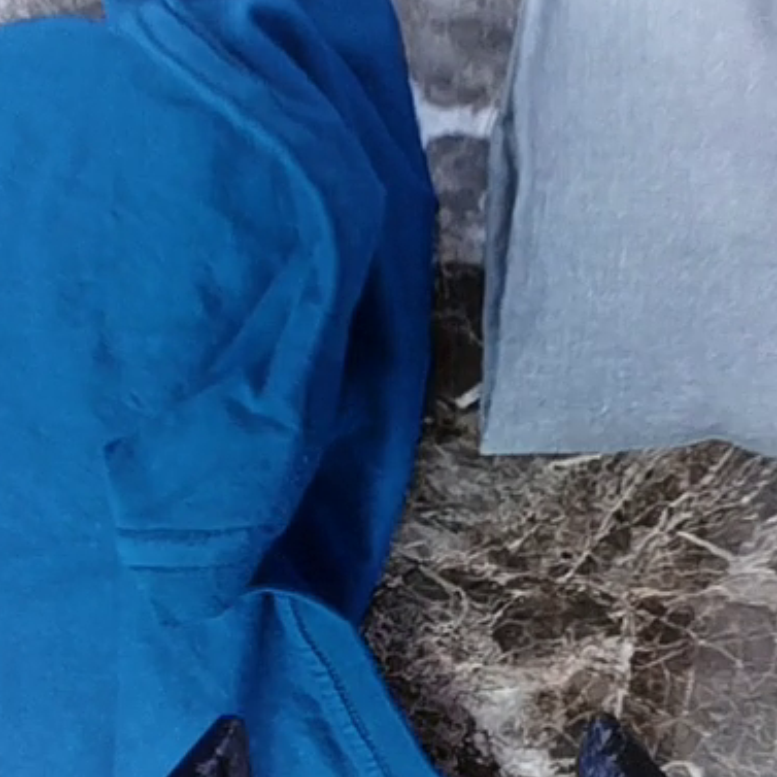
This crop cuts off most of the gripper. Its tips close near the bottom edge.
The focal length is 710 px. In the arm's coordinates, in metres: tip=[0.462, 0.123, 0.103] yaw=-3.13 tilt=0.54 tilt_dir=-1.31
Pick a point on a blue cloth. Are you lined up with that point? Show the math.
Blue cloth: pixel (104, 271)
Where the gripper would land: (466, 611)
Error right in the picture ≈ -0.108 m
Error up in the picture ≈ 0.096 m
Picture right, in the arm's axes = (cos(yaw), sin(yaw)) = (cos(-3.13), sin(-3.13)) = (-1.000, -0.012)
Picture up, in the arm's axes = (-sin(yaw), cos(yaw)) = (0.012, -1.000)
Move = error right × picture right + error up × picture up = -0.108 × (-1.000, -0.012) + 0.096 × (0.012, -1.000) = (0.109, -0.095) m
Goal = tip + move = (0.462, 0.123) + (0.109, -0.095) = (0.571, 0.028) m
Distance to move = √(0.109² + (-0.095)²) = 0.145 m
Lined up (within 0.02 m)? 0.145 ≥ 0.02, so no
